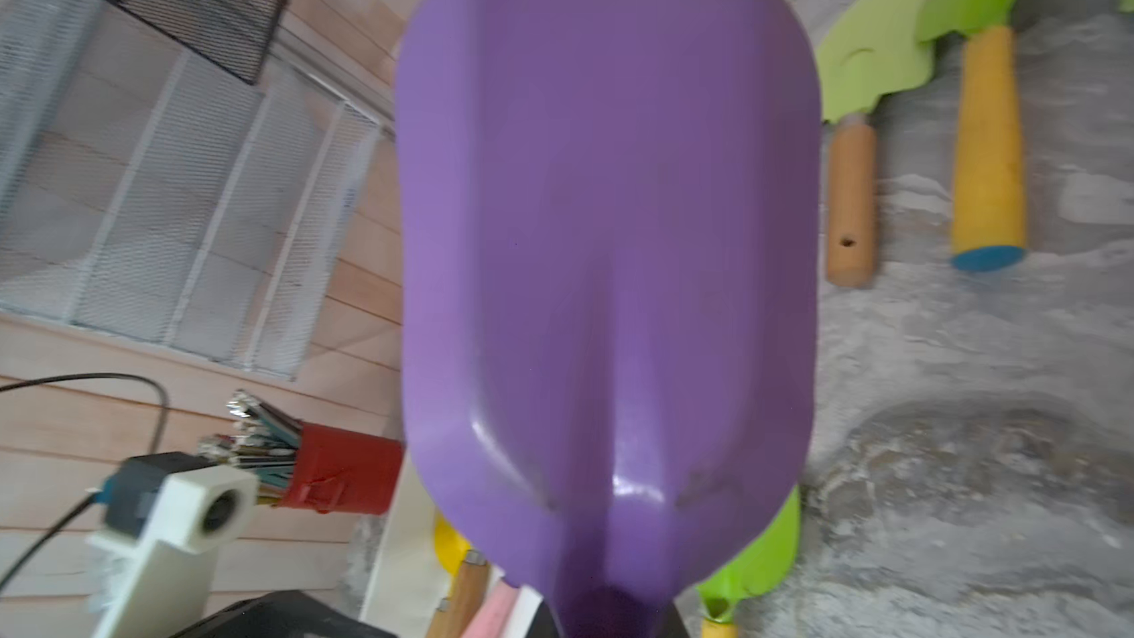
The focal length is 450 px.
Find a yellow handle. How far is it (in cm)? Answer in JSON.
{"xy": [991, 161], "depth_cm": 18.9}
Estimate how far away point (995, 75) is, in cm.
19.5
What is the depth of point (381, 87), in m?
0.628
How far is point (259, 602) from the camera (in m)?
0.221
